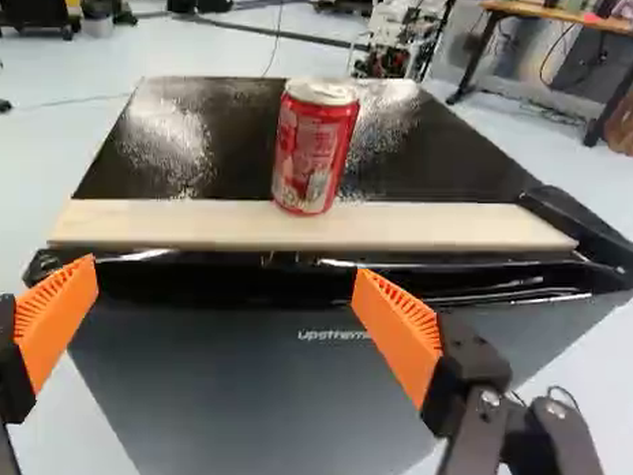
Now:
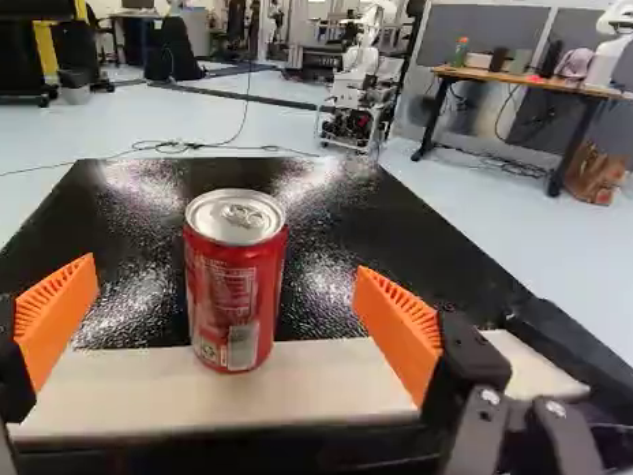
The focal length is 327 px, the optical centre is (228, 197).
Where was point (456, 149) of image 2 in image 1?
[495, 94]
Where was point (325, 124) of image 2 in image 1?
[358, 64]
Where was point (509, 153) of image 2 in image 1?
[551, 99]
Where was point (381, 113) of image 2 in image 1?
[419, 52]
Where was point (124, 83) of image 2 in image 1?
[147, 16]
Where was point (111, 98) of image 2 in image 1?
[134, 32]
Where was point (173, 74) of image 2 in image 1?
[198, 6]
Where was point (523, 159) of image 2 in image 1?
[565, 106]
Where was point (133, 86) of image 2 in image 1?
[155, 19]
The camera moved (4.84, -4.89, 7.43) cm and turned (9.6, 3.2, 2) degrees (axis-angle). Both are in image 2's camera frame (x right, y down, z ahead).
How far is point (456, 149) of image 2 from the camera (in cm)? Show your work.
Match in image 1: (495, 94)
Lens distortion: small
With the camera's turn undone = (495, 94) rotated by (-9.6, -3.2, -2) degrees = (454, 147)
Parallax in x = 454 - 456 = -2 px, too small to triangulate
Depth ≈ 300.7 cm
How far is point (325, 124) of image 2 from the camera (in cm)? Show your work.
Match in image 1: (358, 64)
Lens distortion: small
With the camera's turn undone = (358, 64) rotated by (-9.6, -3.2, -2) degrees = (328, 122)
Parallax in x = 328 - 325 = 3 px, too small to triangulate
Depth ≈ 298.1 cm
